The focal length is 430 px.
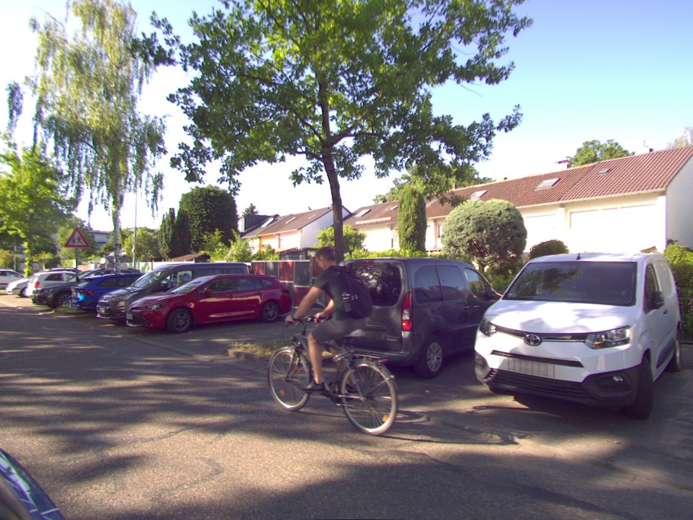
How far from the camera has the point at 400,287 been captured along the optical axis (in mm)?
3929

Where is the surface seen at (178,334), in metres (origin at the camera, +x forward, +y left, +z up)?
(10.92, 4.19, -1.80)

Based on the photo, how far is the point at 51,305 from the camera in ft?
57.2

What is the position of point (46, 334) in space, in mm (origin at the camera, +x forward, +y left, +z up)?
(11382, 7732, -1867)

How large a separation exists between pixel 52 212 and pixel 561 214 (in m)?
33.6

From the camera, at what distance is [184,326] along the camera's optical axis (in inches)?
436

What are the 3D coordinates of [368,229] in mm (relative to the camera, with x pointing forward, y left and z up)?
(39262, -2051, 2685)

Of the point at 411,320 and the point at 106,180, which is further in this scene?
the point at 106,180

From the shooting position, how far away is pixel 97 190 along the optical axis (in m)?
16.7

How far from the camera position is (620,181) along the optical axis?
2297 centimetres

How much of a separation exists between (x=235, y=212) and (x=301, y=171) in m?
29.2

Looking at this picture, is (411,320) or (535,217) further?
(535,217)

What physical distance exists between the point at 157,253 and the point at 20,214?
29.1 feet

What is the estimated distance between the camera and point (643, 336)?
4.20 meters

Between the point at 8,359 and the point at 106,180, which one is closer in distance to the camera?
the point at 8,359

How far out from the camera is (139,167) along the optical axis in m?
18.2

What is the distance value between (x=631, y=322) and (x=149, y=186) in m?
18.8

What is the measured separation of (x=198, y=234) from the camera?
115 feet

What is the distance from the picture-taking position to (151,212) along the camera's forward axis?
61.8ft

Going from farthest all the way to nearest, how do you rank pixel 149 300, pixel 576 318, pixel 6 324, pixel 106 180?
pixel 106 180 → pixel 6 324 → pixel 149 300 → pixel 576 318

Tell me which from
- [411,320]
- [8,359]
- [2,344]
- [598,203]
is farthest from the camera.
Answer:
[598,203]

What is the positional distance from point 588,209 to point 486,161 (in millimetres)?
18010

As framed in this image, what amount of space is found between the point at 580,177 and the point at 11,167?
36.3 meters
